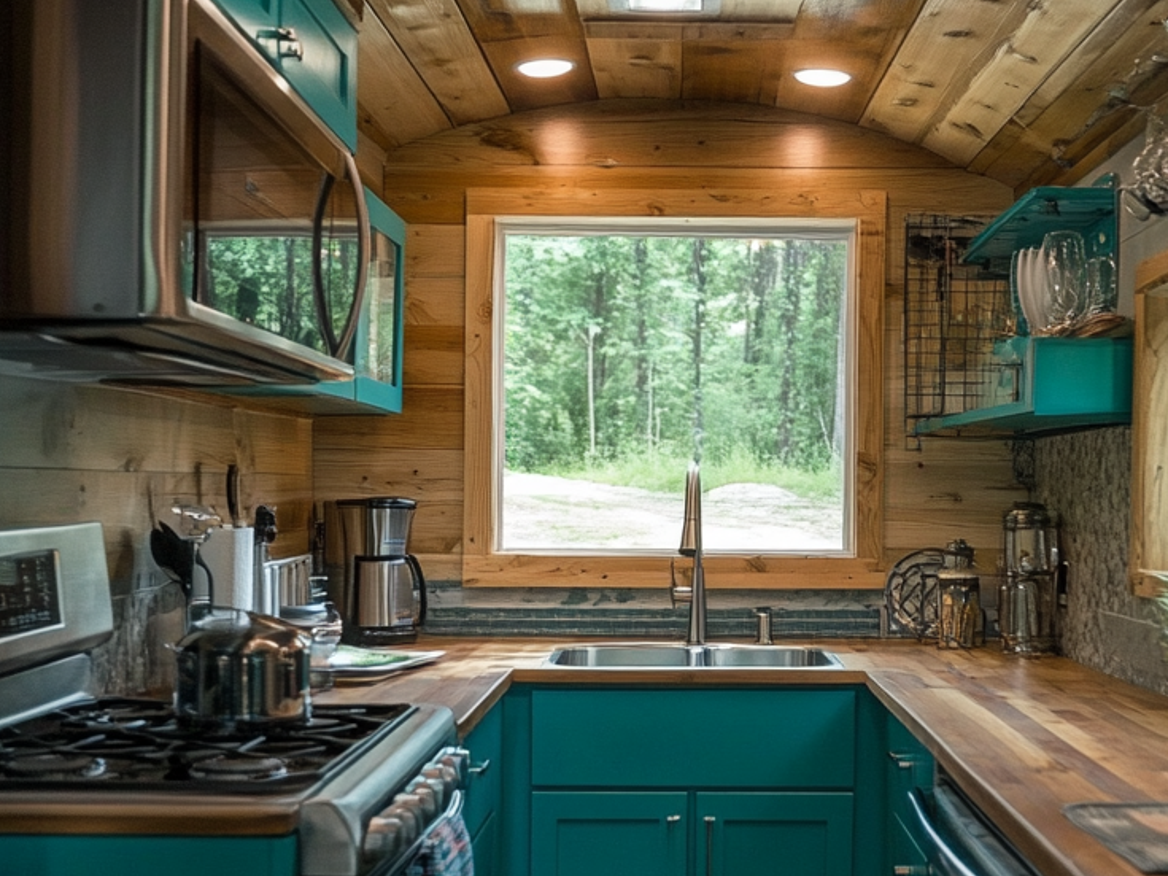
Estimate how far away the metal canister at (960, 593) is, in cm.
373.6
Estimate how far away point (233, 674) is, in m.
2.070
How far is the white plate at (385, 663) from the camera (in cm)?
304.9
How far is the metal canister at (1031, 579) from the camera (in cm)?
362.1
